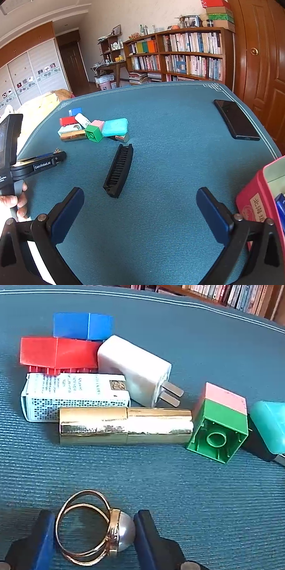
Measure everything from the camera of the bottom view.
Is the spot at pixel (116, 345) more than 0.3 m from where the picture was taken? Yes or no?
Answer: No
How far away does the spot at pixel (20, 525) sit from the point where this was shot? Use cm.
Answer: About 11.2 cm
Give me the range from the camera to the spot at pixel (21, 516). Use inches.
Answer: About 4.6 in
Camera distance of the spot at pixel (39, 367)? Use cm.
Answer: About 15.7 cm
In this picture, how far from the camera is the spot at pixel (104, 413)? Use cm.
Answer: About 14.8 cm
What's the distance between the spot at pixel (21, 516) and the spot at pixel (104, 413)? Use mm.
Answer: About 72 mm
